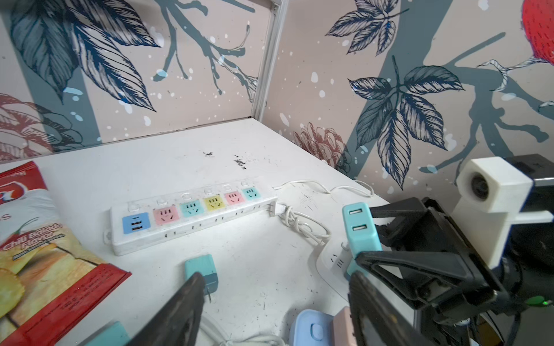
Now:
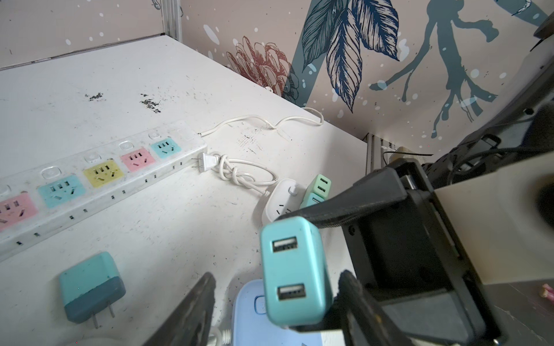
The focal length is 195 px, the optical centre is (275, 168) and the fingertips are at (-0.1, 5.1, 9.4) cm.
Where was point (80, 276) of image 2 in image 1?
[196, 265]
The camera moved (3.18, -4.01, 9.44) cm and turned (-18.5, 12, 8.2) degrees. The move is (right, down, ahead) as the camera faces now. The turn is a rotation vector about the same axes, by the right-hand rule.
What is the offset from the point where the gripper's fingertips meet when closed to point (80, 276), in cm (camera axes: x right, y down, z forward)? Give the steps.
Match in image 1: (196, 265)
Lens distortion: small
Corrected for the turn = (196, 265) rotated by (18.5, -12, -8.2) degrees = (166, 214)
Shift in x = 166 - 80 = 86 px
Pixels from centre = 166 - 275 = -109 px
Depth = (focal length * move right - pixels from centre * move ahead) / shift = (195 * 3.18 - (-109) * 9.44) / 86 = (620.1 - (-1028.96)) / 86 = 1649.06 / 86 = 19.2 cm
Right of the camera: about -19.4 cm
Down from the camera: about 10.0 cm
From the fingertips = (right, down, depth) - fingertips = (-19.4, 10.0, 19.2) - (-0.1, 5.1, 9.4) = (-19.3, 4.9, 9.8) cm
Is that point where the fingertips would close? no
